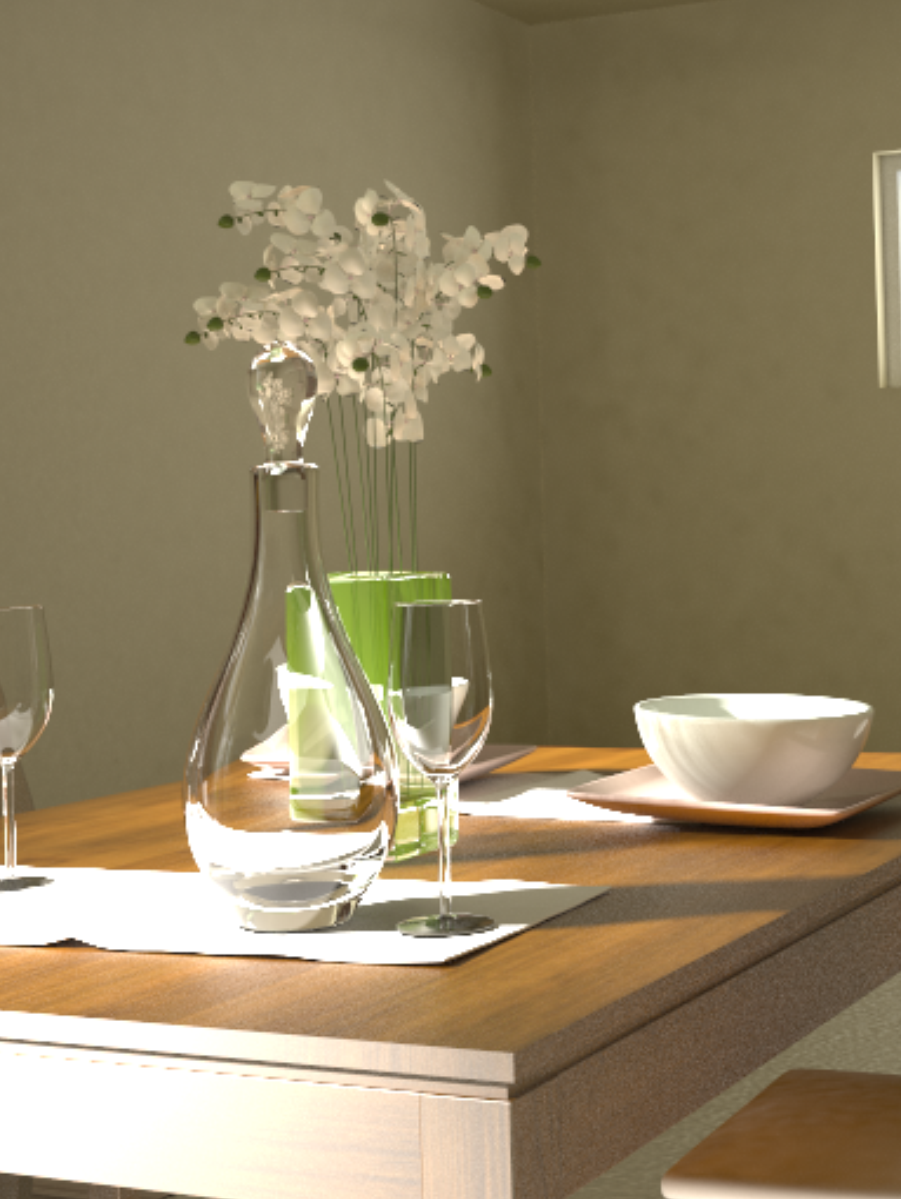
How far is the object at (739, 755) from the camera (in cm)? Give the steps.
Edges: (637, 731), (868, 731)
Actual size: about 22.5 cm
Size in pixels = 868 - 637 = 231 px
Focal length: about 2090 px
Distance = focal length * actual size / size in pixels = 2090 * 22.5 / 231 = 203.6 cm
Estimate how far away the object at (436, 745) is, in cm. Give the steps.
Edges: (438, 601), (441, 939)
Actual size: about 24.2 cm
Size in pixels = sqrt((441 - 438)^2 + (939 - 601)^2) = 338 px
Distance = focal length * actual size / size in pixels = 2090 * 24.2 / 338 = 149.6 cm
